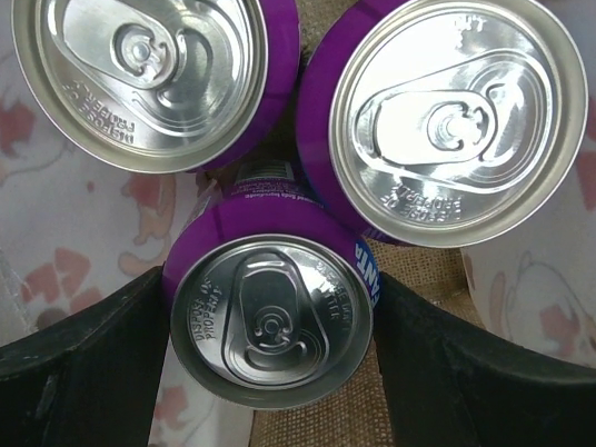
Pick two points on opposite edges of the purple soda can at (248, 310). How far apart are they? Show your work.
Actual size ≈ 5.0 cm
Endpoints: (187, 368), (341, 226)
Apparent size = √((341 − 187)² + (368 − 226)²) = 209 px
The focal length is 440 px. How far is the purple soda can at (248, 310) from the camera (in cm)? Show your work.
Depth = focal length × actual size / apparent size = 440 × 5.0 / 209 = 10.5 cm
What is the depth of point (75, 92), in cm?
9.6
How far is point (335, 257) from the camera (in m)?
0.10
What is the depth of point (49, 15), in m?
0.09
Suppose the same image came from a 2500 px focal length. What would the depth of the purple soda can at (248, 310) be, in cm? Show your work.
Depth = focal length × actual size / apparent size = 2500 × 5.0 / 209 = 59.8 cm
